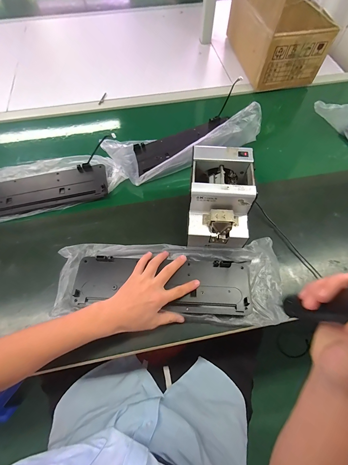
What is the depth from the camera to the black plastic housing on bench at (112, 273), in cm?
47.7
